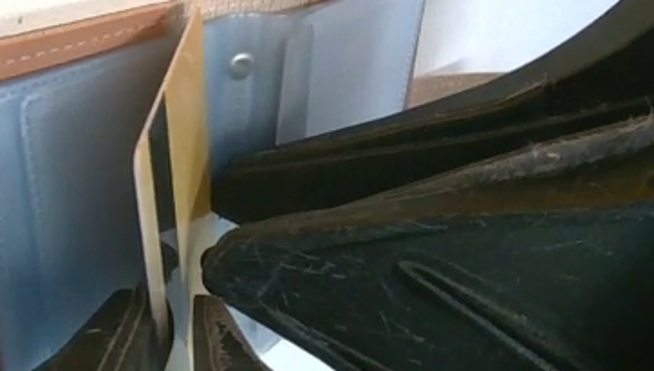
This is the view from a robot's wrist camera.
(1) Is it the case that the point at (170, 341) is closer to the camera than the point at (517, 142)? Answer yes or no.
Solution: yes
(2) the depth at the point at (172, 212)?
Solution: ~5.7 inches
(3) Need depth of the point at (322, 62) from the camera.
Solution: ~7.9 inches
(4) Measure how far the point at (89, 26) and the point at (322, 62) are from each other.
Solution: ~3.1 inches
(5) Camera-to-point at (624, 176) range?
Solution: ~5.4 inches
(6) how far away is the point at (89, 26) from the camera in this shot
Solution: ~5.2 inches
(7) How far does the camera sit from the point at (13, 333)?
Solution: ~5.5 inches
